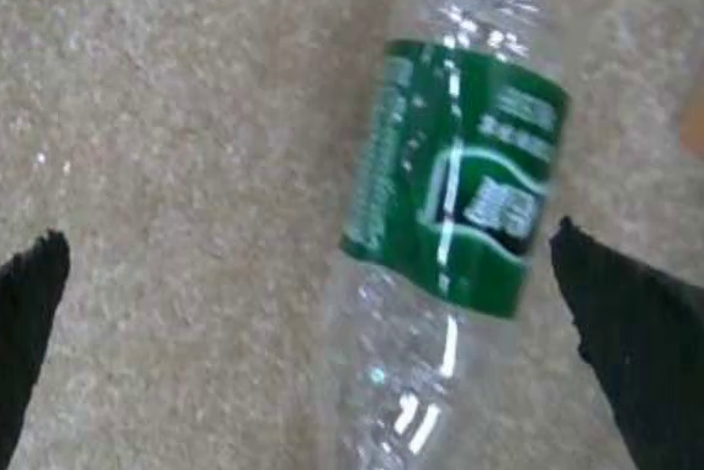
Edge to edge, how wide is the green label? The green label is roughly 57 millimeters across.
What is the distance between the camera and the bottle? The distance between the lens and the bottle is 177 millimeters.
